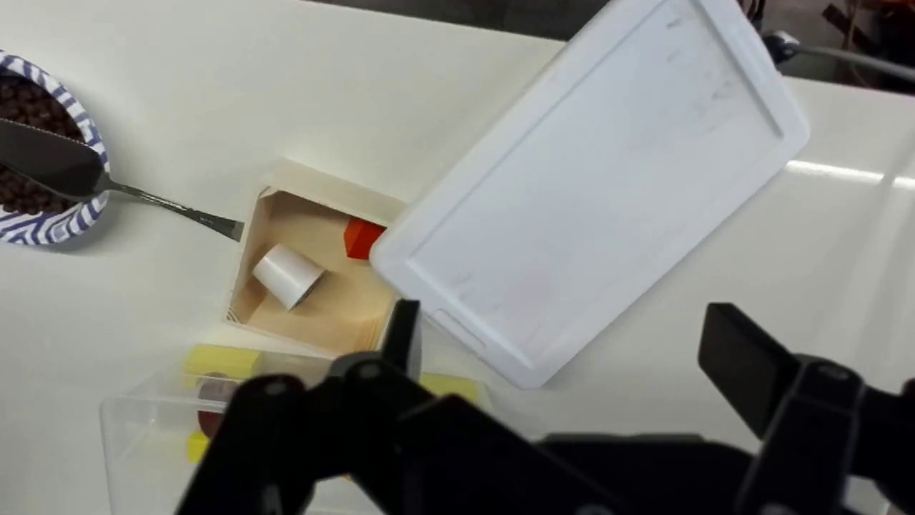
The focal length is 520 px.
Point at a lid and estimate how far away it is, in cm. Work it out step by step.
Position in the image: (594, 185)
Endpoints: (439, 323), (753, 31)
Size in the image = √((753 − 439)² + (323 − 31)²) = 429 px
Real size ≈ 32.5 cm
Distance = focal length × real size / size in the image = 520 × 32.5 / 429 = 39.4 cm
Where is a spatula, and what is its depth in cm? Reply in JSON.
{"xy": [57, 161], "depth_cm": 39.6}
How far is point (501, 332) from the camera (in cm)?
44.1
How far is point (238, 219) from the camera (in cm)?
46.2
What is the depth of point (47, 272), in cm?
48.2
